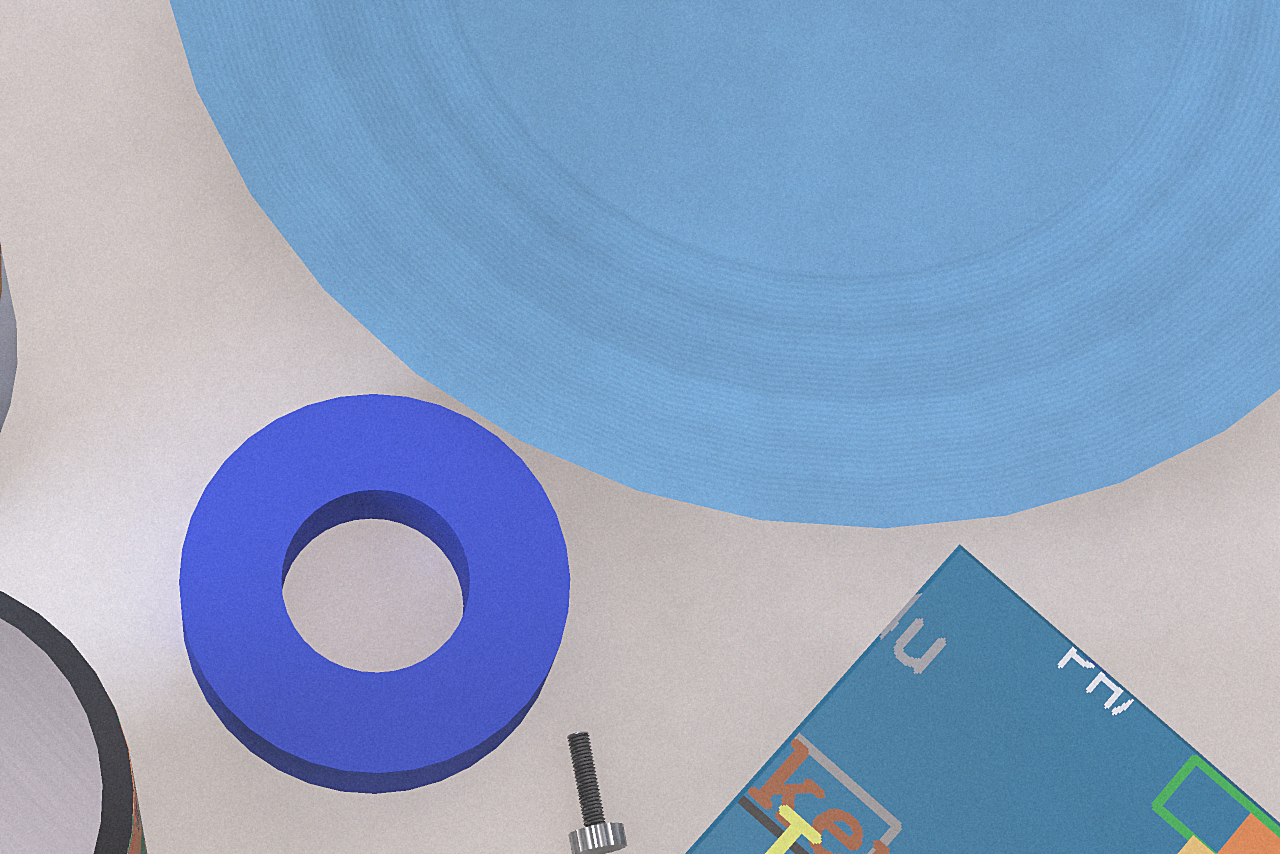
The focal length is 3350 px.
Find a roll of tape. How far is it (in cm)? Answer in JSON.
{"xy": [415, 489], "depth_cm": 57.6}
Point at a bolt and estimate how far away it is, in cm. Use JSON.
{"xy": [590, 800], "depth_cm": 57.6}
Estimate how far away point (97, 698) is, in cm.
45.8
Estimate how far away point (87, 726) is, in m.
0.45
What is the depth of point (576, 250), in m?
0.60
